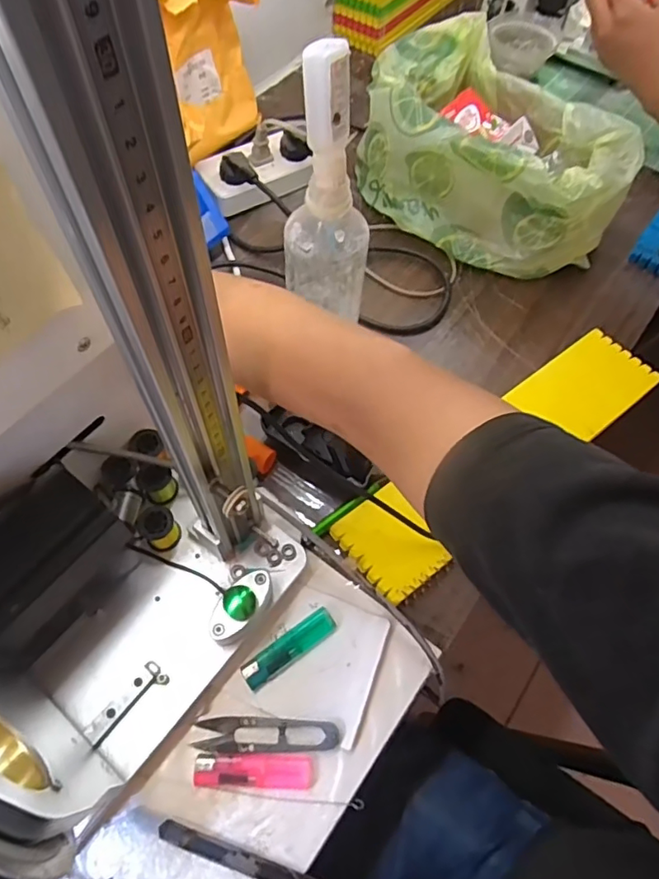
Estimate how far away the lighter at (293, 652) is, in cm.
41.4
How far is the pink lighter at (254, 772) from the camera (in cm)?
37.3
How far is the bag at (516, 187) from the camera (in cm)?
59.8
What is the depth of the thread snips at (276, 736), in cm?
38.6
